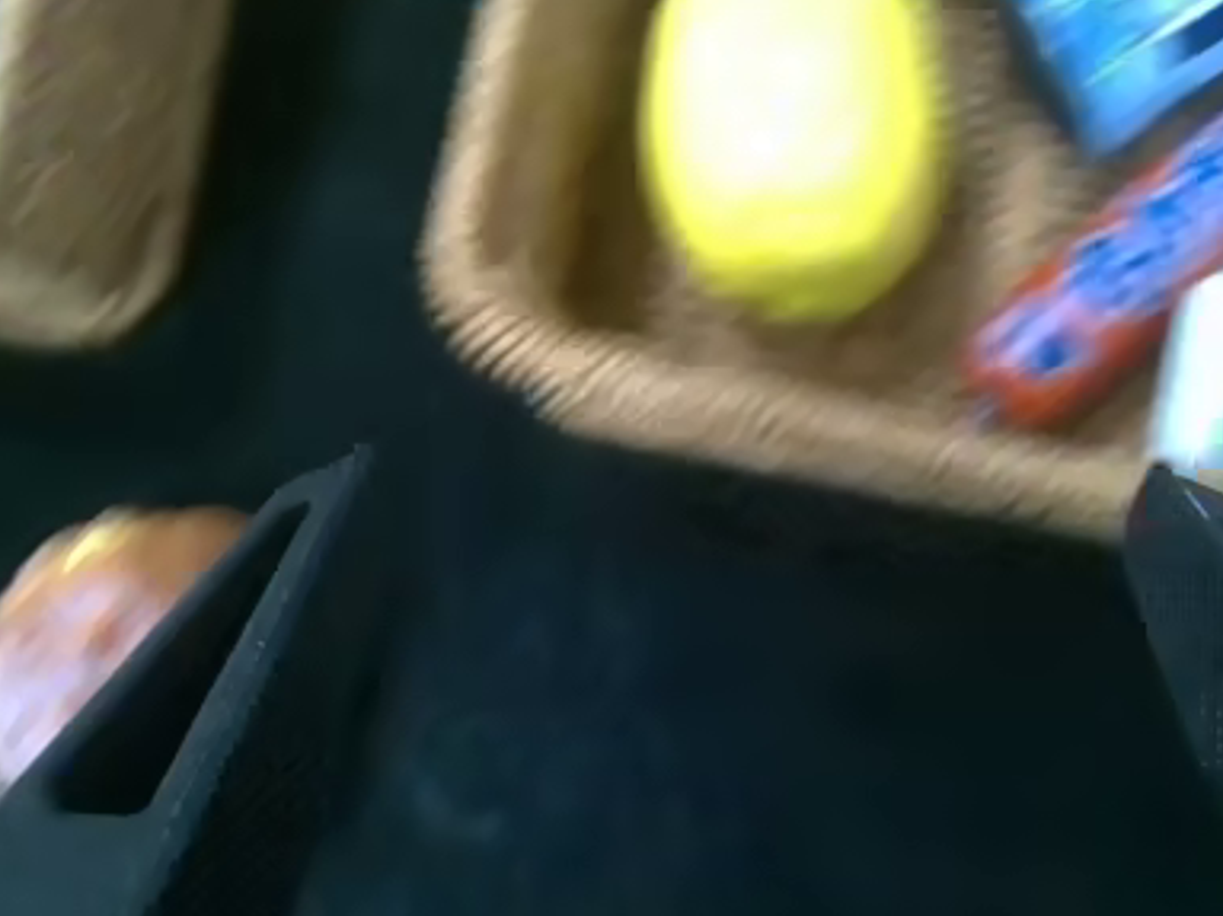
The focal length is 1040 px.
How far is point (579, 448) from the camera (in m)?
0.257
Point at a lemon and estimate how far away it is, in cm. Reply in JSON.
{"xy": [790, 126], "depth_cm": 19.3}
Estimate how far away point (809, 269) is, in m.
0.200
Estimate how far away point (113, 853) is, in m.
0.073
